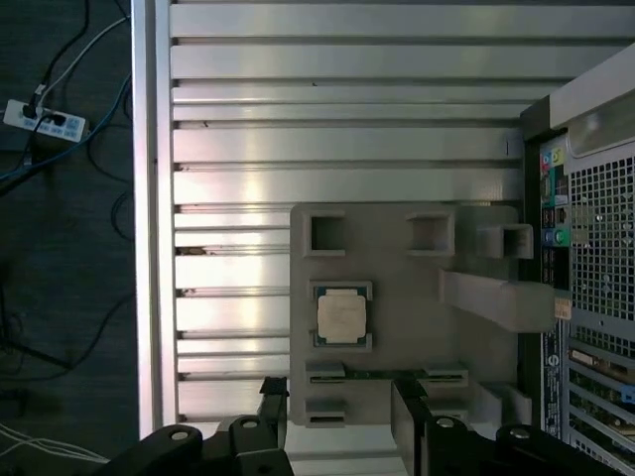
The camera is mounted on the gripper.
camera distance: point [2, 139] less than the silver-topped square cpu at [343, 318]? (Y/N)
N.
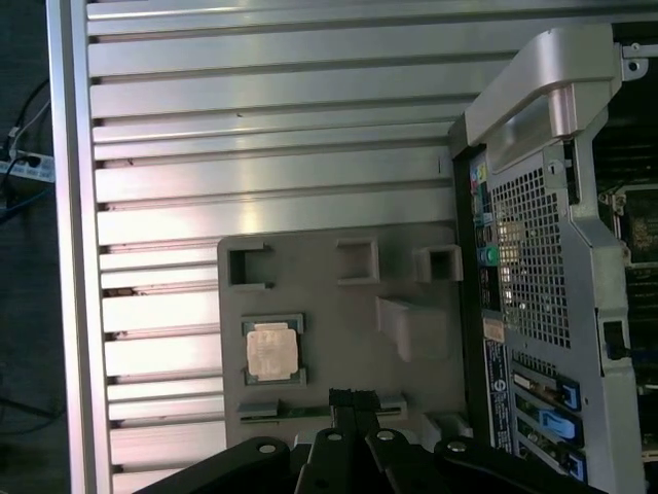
camera distance: the cpu at [272, 351] less than point [273, 464]? (Y/N)
N.
